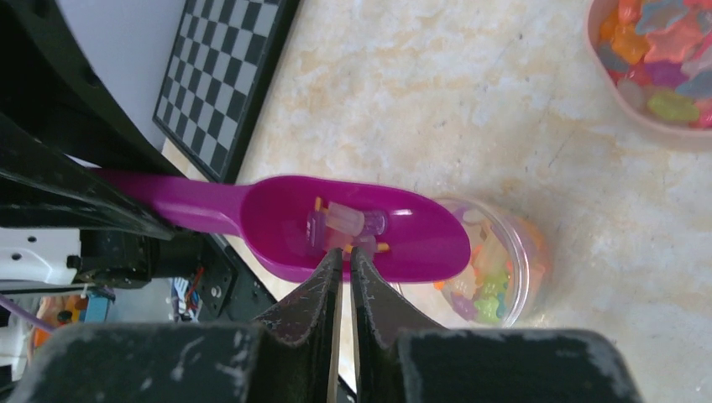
**Question:** What's the camera depth reading for pixel <169, 68>, in cm?
**Answer:** 61.7

**Question:** What's the camera depth reading for pixel <4, 230>, in cm?
**Answer:** 33.3

**Question:** What's the camera depth reading for pixel <106, 204>, in cm?
**Answer:** 16.5

**Question:** What's the camera depth reading for pixel <96, 26>, in cm?
**Answer:** 55.8

